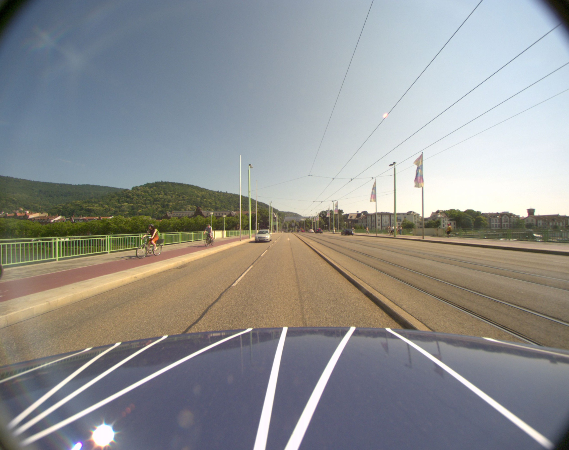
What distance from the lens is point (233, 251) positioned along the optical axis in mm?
15356

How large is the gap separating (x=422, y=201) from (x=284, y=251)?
18.4 metres

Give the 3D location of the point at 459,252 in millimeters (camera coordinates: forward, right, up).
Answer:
(12853, 11192, -1600)

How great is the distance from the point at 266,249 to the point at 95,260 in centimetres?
966

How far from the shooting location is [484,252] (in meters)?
12.6

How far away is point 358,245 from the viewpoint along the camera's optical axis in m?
16.3

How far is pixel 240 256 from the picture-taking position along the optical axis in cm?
1231

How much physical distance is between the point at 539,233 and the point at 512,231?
1.84 m

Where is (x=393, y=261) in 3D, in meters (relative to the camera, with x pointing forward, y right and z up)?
(8.92, 4.82, -1.52)

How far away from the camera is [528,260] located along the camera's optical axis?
975 centimetres

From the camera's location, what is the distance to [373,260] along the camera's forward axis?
31.1 ft

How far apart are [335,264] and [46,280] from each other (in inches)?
377

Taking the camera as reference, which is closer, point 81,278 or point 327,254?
point 81,278

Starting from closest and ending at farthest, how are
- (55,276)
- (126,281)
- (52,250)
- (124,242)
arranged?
(126,281)
(55,276)
(52,250)
(124,242)

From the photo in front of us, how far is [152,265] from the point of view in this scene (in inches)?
337

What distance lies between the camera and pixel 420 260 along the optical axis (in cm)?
905

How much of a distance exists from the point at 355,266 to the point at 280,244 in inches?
524

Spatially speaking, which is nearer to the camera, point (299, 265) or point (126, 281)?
point (126, 281)

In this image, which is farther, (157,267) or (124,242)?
(124,242)

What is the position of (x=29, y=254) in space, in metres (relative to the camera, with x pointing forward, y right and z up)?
(7.76, -9.96, -1.06)

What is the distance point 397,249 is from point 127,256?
651 inches

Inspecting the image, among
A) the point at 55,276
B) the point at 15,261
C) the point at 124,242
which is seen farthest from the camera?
the point at 124,242

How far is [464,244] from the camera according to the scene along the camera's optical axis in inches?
663
